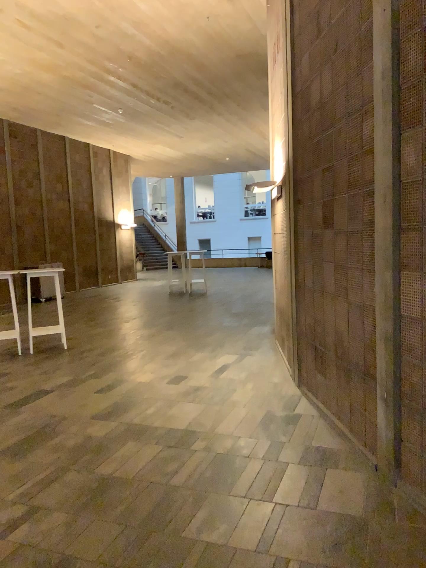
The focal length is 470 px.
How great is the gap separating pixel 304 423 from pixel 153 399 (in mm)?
1469

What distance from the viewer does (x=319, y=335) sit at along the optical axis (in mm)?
4059

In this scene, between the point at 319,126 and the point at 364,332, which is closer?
the point at 364,332

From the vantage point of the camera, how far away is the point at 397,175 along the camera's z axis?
8.71 ft

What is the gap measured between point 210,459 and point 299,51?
11.5 ft

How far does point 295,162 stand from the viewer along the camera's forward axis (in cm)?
447

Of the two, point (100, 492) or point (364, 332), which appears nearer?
point (100, 492)

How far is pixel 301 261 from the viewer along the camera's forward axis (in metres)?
4.50

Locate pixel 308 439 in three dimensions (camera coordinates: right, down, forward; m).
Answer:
(0.71, 1.18, 3.57)

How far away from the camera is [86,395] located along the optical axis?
15.5ft

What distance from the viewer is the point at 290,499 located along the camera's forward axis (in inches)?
109

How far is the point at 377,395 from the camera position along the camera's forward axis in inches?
116

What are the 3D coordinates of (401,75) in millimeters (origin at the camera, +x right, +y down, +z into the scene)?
(1014, -1117, 2557)

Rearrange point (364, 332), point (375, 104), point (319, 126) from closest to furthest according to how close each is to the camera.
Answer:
point (375, 104), point (364, 332), point (319, 126)

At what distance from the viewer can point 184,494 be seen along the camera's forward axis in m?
2.87

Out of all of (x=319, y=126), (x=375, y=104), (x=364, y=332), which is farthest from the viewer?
(x=319, y=126)

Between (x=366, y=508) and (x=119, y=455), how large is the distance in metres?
1.71

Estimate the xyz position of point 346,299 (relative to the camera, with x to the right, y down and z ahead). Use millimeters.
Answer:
(960, 125, 3436)

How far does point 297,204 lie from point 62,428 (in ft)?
9.50

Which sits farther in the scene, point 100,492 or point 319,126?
point 319,126

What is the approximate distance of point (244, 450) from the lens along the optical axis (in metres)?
3.43

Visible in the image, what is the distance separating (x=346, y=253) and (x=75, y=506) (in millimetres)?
2403

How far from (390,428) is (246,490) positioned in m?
0.95
